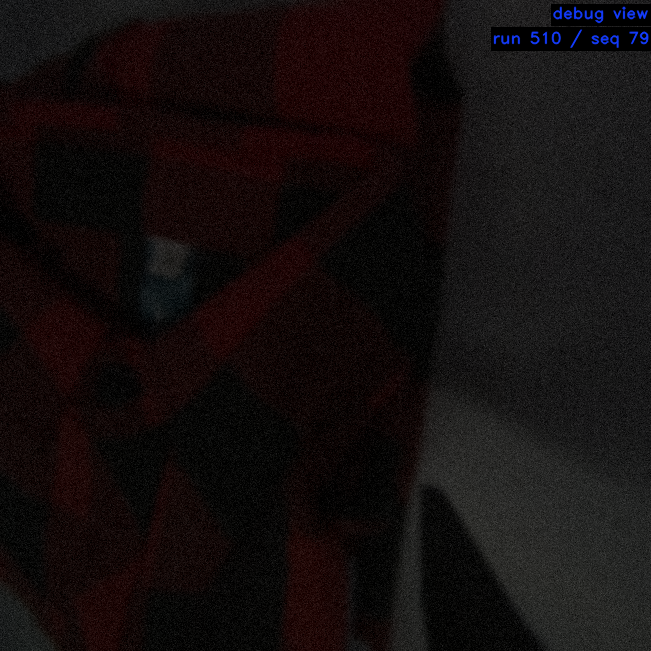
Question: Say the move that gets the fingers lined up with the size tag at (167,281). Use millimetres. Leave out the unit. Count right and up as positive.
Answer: [-57, 23]

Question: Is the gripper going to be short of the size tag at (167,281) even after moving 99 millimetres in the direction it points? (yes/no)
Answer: no

